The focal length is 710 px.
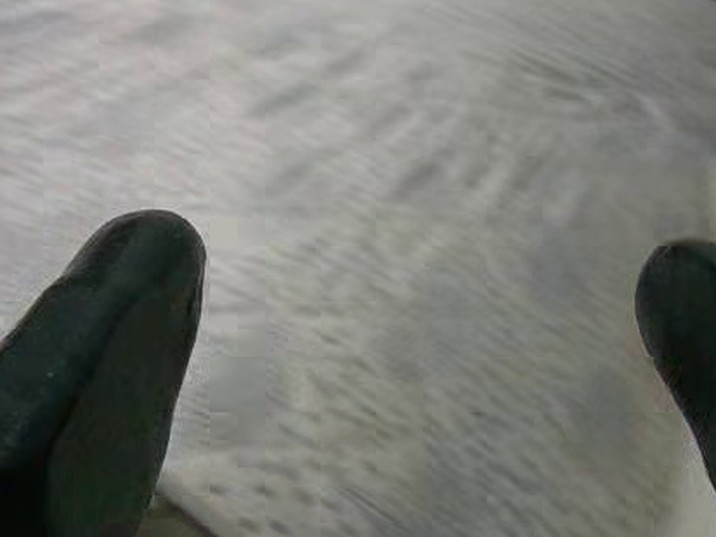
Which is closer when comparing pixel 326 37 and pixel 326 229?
pixel 326 229

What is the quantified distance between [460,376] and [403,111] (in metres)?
0.32

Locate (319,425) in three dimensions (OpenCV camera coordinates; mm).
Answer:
(-23, 100, 462)

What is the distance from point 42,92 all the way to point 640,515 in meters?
0.57

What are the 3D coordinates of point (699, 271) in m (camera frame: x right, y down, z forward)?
(0.045, 0.000, 0.091)

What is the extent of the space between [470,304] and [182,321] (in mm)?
492

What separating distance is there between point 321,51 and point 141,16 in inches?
7.43

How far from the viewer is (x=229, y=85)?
67.2 centimetres

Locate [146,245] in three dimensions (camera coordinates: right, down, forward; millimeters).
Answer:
(-26, -3, 89)

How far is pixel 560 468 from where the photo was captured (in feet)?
1.62

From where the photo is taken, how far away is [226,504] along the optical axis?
0.41 meters

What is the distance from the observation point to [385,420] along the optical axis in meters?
0.48

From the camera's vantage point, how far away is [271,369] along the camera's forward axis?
48.0 cm

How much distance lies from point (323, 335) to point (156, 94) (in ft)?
0.94

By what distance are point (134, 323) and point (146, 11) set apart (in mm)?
725

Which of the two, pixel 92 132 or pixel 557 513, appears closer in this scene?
pixel 557 513

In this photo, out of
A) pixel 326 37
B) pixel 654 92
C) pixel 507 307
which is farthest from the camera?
pixel 654 92

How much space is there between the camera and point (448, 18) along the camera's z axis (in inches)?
35.60

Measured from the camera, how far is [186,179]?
57.4cm

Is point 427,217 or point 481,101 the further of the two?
point 481,101

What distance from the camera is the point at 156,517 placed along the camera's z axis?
40.9cm

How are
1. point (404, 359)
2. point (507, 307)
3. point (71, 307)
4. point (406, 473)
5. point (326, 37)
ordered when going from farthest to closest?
point (326, 37) → point (507, 307) → point (404, 359) → point (406, 473) → point (71, 307)

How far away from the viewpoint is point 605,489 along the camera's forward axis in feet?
1.63
